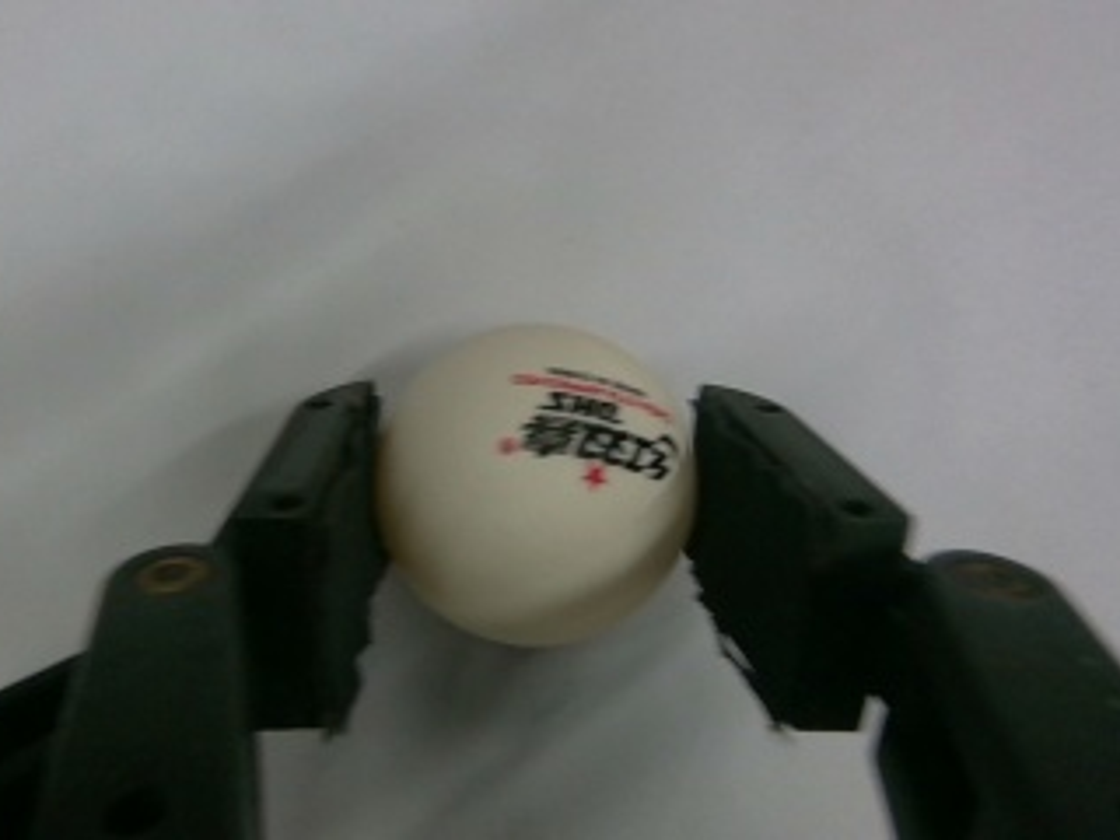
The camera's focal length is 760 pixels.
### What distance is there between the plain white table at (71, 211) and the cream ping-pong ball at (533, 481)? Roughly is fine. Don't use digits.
nine centimetres

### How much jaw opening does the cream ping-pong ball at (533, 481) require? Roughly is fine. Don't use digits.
three centimetres

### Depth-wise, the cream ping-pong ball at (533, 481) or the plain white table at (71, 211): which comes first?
the cream ping-pong ball

